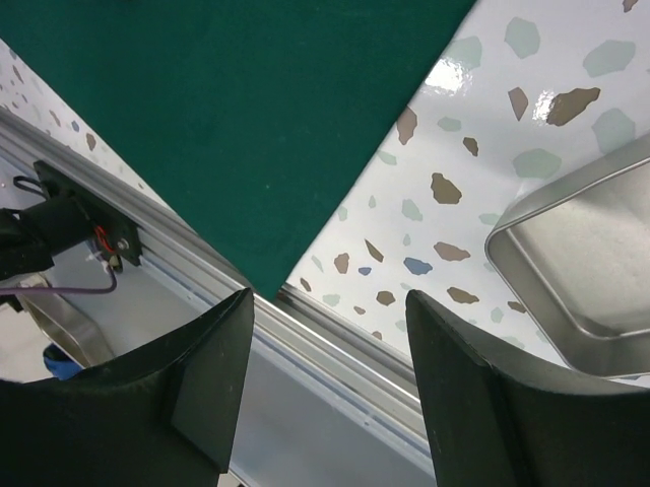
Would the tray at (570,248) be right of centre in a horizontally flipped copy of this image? No
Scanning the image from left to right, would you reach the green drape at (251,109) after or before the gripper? Before
